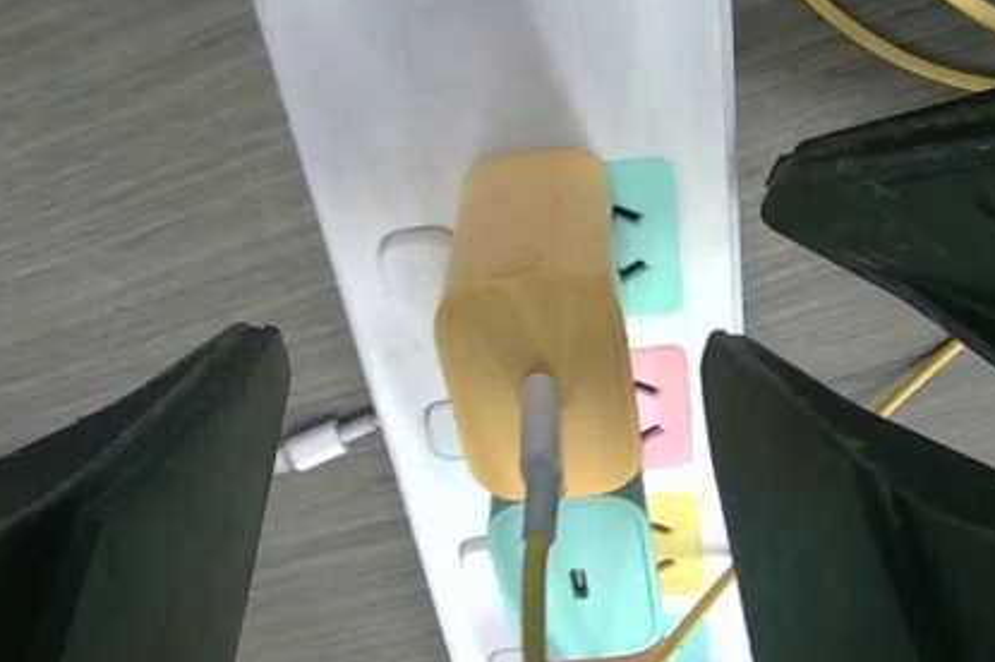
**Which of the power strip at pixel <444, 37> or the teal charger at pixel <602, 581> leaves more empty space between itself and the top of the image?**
The teal charger.

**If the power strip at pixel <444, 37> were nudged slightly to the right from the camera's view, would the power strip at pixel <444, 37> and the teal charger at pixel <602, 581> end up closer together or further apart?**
Closer together.

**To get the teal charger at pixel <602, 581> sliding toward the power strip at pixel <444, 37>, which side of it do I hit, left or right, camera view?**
Right.

